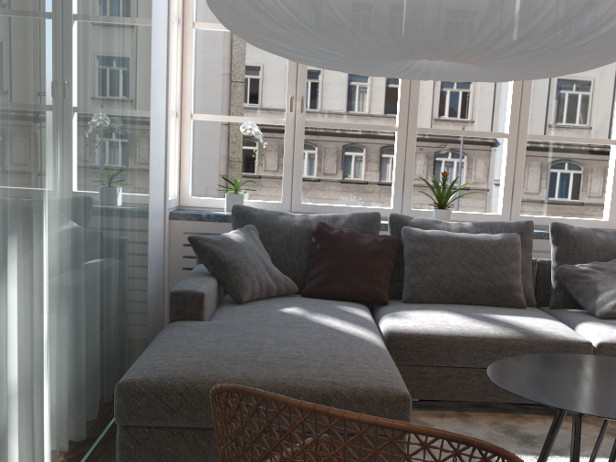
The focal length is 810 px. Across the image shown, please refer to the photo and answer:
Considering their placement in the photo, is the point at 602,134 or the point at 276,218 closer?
the point at 276,218

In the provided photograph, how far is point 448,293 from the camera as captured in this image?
13.7ft

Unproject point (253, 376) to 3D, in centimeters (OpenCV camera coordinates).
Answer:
(-18, 48, 265)

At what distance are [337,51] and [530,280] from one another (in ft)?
7.88

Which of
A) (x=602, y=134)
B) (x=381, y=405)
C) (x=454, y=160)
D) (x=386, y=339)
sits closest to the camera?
(x=381, y=405)

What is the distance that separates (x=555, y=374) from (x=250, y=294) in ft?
5.65

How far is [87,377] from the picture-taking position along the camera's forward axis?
9.76 ft

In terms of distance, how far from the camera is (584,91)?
52.1m

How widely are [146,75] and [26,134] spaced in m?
1.72

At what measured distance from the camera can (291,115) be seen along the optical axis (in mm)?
4998

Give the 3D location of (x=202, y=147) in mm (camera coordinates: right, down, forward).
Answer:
(-7935, -6215, 62093)

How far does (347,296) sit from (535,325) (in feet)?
3.15

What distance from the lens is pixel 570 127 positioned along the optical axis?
172ft

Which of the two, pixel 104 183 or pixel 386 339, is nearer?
pixel 104 183

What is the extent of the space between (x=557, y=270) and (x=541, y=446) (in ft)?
4.22

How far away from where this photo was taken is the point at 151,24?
4.00 meters

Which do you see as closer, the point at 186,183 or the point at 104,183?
the point at 104,183

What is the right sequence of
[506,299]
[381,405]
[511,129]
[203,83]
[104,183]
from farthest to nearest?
1. [203,83]
2. [511,129]
3. [506,299]
4. [104,183]
5. [381,405]

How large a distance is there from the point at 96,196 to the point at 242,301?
1072 mm

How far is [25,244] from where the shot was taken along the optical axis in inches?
89.7

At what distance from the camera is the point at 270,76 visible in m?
61.7

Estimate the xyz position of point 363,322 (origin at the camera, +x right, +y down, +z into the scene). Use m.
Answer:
(0.25, 0.42, 3.63)

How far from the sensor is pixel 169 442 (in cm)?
260
